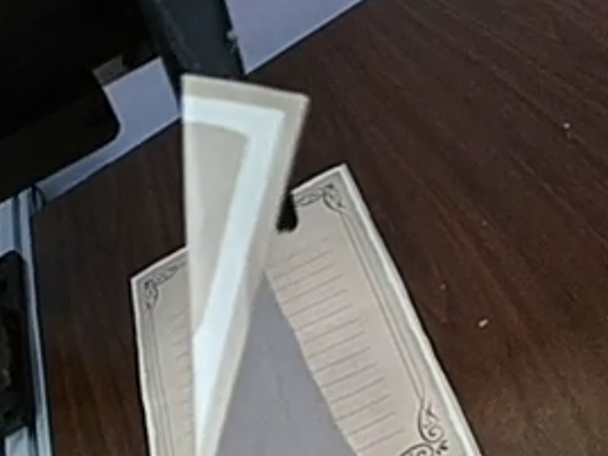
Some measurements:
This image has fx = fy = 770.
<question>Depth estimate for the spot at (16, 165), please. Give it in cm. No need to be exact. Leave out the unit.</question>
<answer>19</answer>
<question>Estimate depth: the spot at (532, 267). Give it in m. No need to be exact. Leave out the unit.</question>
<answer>0.44</answer>
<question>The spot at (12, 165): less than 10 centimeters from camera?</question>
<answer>No</answer>
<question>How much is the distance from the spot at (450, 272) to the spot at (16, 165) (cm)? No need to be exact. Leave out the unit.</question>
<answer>32</answer>
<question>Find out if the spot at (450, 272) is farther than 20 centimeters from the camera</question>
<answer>Yes</answer>
